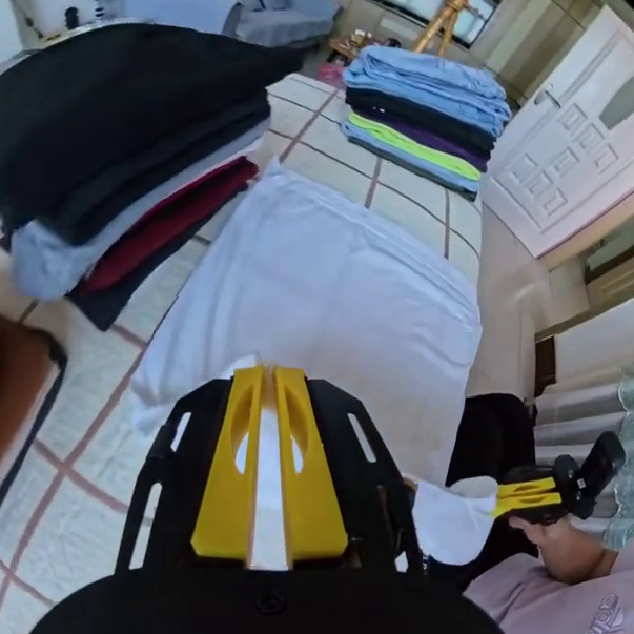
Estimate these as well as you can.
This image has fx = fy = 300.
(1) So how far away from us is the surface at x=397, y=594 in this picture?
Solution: Somewhere near 1.6 in.
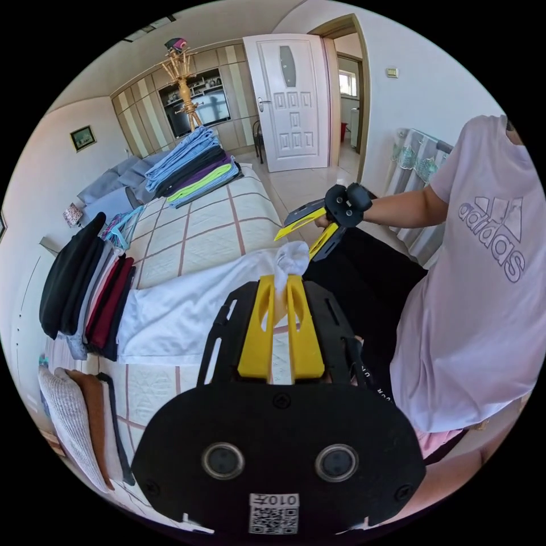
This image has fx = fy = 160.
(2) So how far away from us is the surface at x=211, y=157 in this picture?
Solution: Somewhere near 26.8 in.
